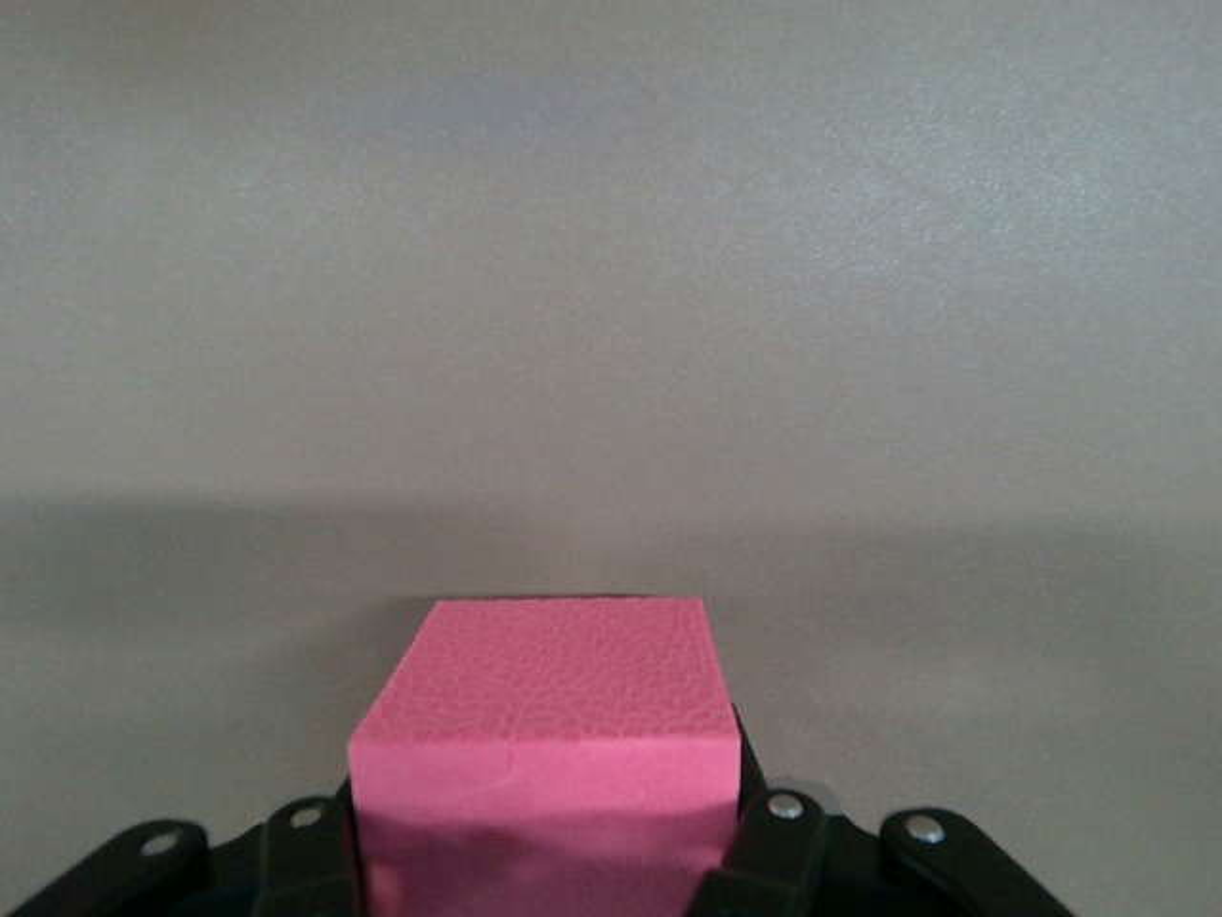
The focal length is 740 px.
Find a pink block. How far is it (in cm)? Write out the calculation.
Location: (545, 753)
Endpoints: (350, 757), (737, 757)
Span in the image = 737 - 350 = 387 px
Physical span ≈ 5.9 cm
Depth = focal length * physical span / span in the image = 740 * 5.9 / 387 = 11.3 cm
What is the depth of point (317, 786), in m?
0.196
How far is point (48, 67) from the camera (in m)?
0.171
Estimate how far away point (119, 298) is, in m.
0.178
